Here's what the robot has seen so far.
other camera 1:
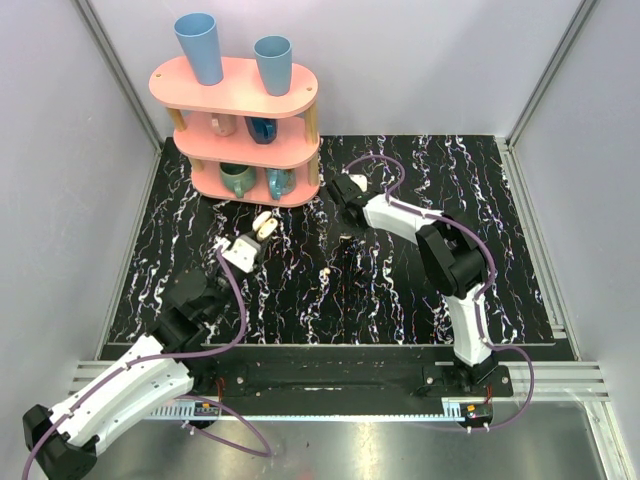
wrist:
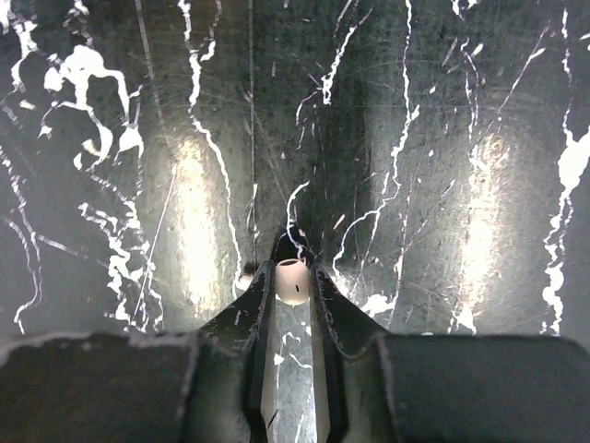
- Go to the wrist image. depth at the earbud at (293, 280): 141 mm
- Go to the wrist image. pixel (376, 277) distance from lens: 159 mm
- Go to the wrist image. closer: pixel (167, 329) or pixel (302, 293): Pixel (302, 293)
